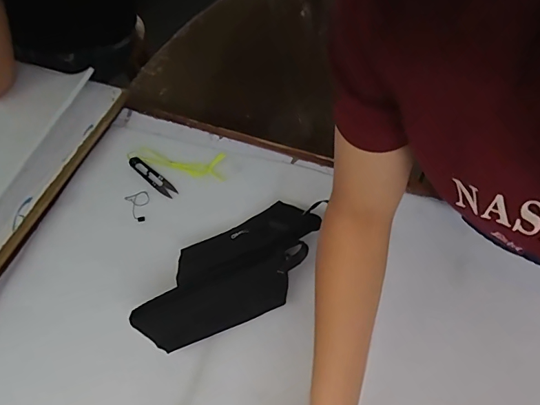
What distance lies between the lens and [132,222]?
643 millimetres

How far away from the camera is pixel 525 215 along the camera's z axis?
10.74 inches

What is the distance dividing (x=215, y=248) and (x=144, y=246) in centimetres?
14.2

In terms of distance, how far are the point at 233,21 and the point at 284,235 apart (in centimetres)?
92.3

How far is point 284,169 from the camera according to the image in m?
0.676

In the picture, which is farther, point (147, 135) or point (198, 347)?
point (147, 135)

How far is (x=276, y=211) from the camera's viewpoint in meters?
0.575

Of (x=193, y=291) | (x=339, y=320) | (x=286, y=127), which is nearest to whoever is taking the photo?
(x=339, y=320)

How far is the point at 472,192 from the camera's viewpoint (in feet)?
0.937

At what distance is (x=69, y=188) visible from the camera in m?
0.653

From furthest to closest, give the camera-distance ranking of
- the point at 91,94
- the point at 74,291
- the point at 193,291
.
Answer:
the point at 91,94 > the point at 74,291 > the point at 193,291

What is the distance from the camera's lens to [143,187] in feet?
2.183

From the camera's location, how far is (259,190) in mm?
672

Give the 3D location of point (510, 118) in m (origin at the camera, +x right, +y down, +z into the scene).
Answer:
(0.133, -0.046, 0.232)

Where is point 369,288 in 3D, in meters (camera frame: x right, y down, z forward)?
(0.094, 0.081, 0.397)

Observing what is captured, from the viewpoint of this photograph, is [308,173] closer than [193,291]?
No

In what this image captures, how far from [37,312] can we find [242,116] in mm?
1131

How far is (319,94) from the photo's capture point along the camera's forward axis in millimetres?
1608

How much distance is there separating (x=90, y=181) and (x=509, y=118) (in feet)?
1.959

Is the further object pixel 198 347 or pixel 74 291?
pixel 74 291

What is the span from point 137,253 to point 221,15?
80.4 centimetres

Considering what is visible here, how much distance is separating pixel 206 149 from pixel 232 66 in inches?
30.76

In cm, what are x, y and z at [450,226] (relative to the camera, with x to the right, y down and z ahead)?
(25.2, 3.4, 58.7)
